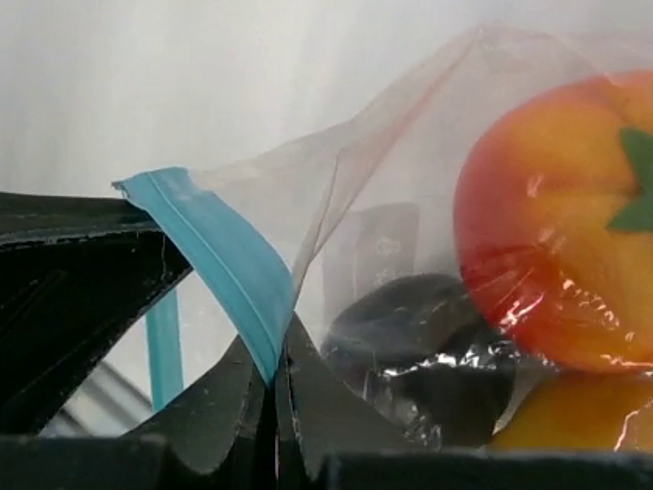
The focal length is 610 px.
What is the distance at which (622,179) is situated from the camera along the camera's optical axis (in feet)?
0.58

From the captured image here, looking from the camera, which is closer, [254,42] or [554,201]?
[554,201]

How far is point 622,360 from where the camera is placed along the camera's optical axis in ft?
0.58

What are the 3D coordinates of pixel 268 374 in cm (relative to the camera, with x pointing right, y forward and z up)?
(-1.0, 10.3, -2.2)

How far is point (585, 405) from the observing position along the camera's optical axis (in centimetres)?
17.6

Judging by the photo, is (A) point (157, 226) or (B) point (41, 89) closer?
(A) point (157, 226)

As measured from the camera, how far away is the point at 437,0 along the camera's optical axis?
250mm

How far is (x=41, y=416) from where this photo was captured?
0.14 meters

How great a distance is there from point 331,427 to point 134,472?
0.05 m

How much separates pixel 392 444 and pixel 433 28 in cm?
21.1

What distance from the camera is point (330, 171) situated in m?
0.28

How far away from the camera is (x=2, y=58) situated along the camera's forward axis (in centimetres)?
46.0

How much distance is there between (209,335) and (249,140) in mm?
104

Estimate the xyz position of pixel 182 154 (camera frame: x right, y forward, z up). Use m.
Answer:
(-0.081, 0.337, 0.051)

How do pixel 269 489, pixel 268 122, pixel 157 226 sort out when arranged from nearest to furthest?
pixel 269 489, pixel 157 226, pixel 268 122

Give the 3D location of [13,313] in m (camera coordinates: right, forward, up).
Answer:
(-0.068, 0.127, -0.015)

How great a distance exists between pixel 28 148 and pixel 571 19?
0.37 metres

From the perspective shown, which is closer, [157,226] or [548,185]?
[157,226]

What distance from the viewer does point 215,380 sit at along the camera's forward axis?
9.9 centimetres

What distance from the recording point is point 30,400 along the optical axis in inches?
5.43

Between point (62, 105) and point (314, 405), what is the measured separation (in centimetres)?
38.5

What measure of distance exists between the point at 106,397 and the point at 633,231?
0.31m

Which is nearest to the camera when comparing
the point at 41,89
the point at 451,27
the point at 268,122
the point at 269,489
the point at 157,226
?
the point at 269,489
